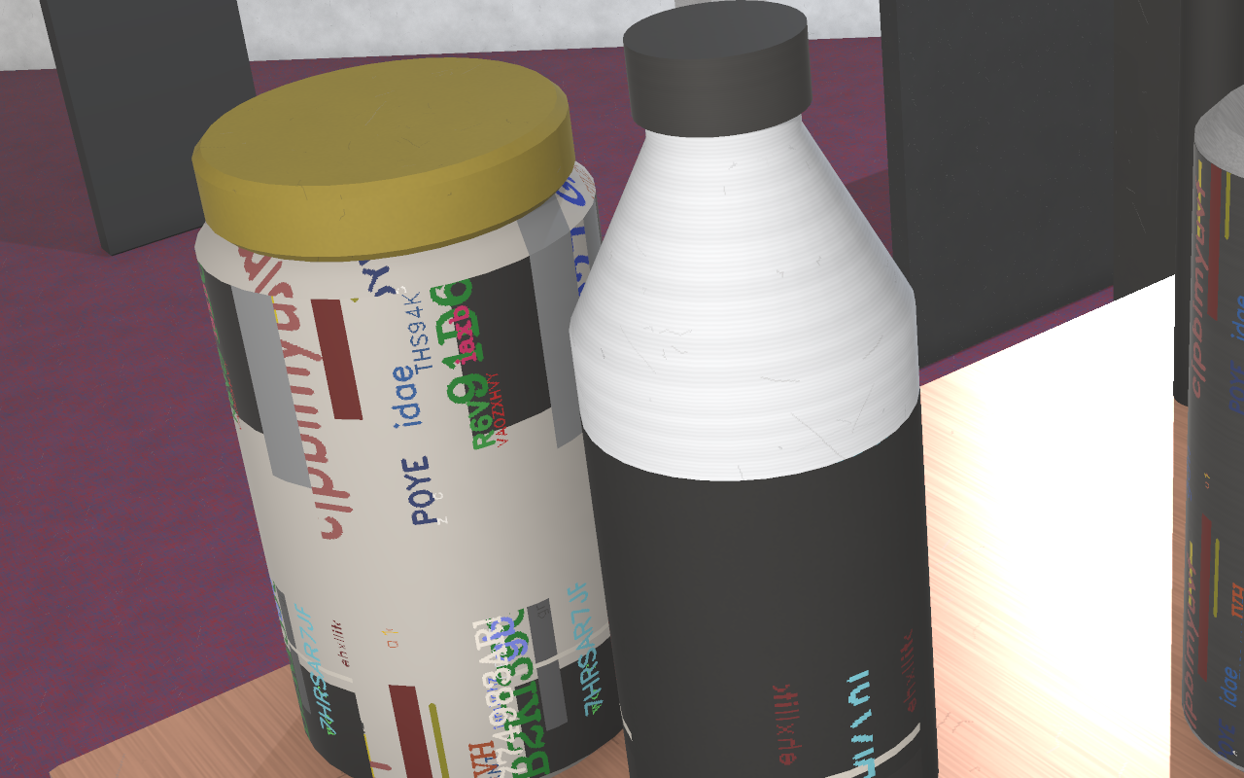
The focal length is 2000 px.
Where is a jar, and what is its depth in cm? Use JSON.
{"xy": [416, 409], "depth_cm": 37.2}
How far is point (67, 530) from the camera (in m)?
2.468
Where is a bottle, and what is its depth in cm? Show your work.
Position in the image: (753, 428)
Endpoints: (579, 402), (918, 384)
Apparent span = √((918 - 579)² + (402 - 384)²) = 339 px
Physical span ≈ 5.8 cm
Depth = focal length × physical span / apparent span = 2000 × 5.8 / 339 = 34.2 cm
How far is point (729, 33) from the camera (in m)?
0.321
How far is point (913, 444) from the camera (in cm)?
34.5
